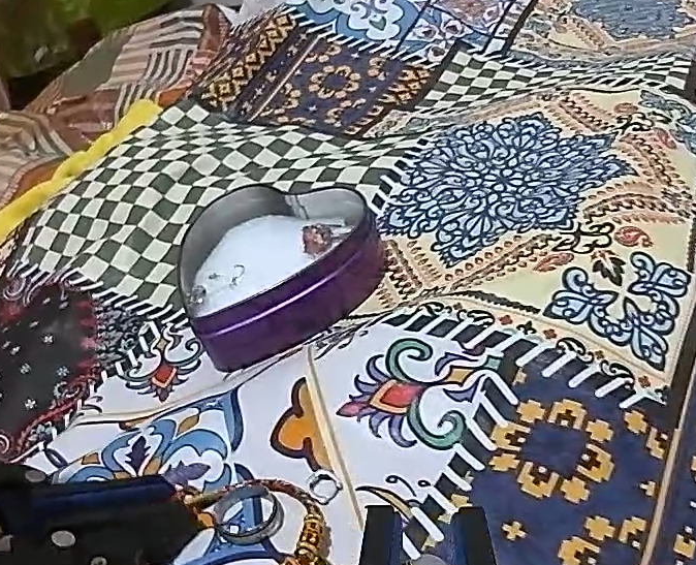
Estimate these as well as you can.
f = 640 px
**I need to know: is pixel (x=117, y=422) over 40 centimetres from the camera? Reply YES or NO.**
NO

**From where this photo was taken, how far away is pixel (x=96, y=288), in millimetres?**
366 millimetres

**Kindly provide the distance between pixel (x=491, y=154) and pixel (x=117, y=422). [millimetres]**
243 millimetres

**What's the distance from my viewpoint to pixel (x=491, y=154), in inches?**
13.9 inches

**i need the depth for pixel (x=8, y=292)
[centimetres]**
40.0 centimetres

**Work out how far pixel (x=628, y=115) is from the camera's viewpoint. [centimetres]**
34.4 centimetres

